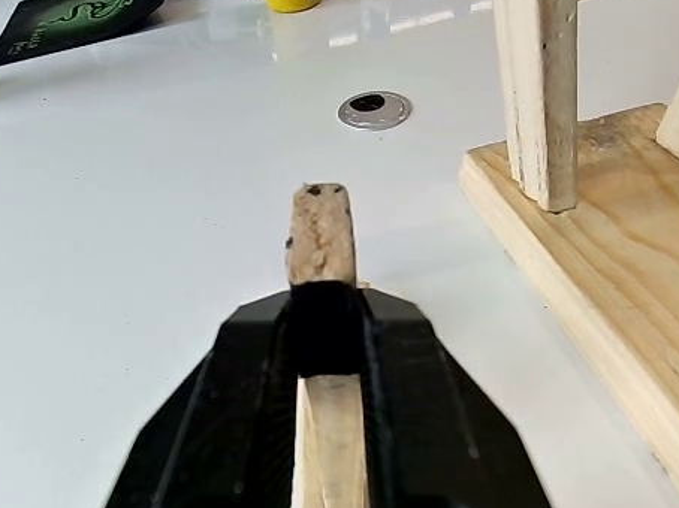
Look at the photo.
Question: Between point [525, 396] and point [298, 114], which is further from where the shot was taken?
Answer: point [298, 114]

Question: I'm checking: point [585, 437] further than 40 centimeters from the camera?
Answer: no

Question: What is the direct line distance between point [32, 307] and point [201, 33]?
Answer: 40.4 centimeters

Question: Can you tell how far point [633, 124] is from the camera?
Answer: 28.3 centimeters

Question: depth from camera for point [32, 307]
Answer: 26.2 centimeters

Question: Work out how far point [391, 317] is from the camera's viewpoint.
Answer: 8.3 centimeters

